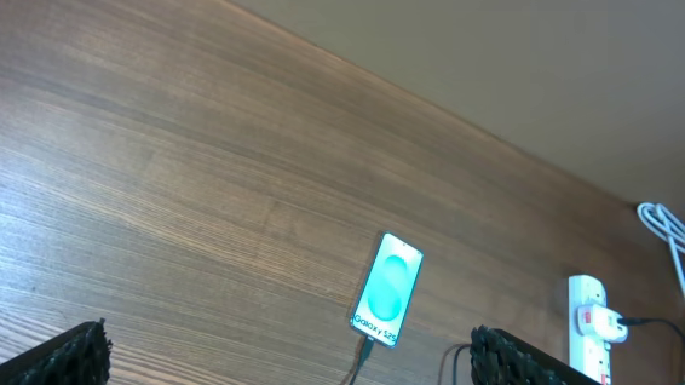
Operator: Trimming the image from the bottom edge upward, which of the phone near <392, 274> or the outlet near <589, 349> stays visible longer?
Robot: the phone
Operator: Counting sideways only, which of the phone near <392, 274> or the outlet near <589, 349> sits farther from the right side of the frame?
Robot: the phone
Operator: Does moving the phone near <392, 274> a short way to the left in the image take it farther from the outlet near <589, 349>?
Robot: yes
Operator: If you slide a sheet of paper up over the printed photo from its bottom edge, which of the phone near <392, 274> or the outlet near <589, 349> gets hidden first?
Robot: the outlet
